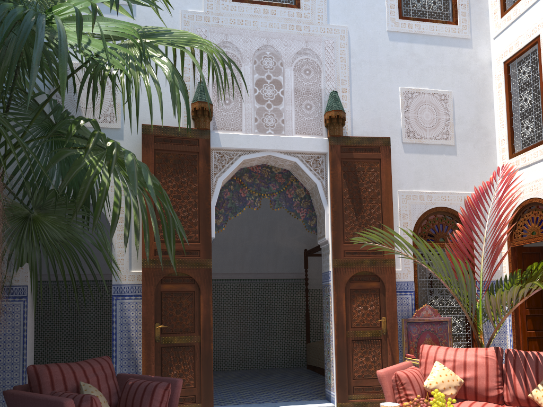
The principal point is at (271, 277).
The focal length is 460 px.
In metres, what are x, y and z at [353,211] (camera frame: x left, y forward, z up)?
(-0.75, 4.21, 0.60)

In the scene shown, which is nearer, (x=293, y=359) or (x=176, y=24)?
(x=176, y=24)

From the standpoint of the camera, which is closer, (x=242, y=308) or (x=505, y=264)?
(x=505, y=264)

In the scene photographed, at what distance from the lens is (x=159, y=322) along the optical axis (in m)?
3.81

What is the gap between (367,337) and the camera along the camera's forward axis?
415cm

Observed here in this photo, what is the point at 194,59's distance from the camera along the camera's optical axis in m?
2.72

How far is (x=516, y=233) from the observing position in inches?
174

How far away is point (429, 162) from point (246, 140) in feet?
5.87

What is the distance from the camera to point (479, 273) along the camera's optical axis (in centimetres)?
451

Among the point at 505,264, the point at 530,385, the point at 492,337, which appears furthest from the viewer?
the point at 505,264

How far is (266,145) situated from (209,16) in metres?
1.27

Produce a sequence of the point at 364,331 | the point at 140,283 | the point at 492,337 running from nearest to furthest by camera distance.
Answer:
the point at 492,337 → the point at 140,283 → the point at 364,331

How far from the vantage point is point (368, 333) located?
4154mm

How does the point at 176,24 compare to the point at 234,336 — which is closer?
the point at 176,24

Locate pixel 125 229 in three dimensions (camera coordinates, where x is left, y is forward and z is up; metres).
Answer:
(1.02, 3.25, 0.33)

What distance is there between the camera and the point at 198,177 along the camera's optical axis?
3.97 meters

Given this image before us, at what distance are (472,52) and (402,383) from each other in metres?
3.61

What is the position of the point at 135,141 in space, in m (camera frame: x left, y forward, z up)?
(1.17, 3.98, 1.16)

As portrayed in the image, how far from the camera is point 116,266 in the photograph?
3.63 metres

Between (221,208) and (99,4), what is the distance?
6.63ft

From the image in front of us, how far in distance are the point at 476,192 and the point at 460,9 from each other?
2.23 meters

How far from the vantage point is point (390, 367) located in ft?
10.5

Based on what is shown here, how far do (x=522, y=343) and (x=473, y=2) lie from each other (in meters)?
3.45
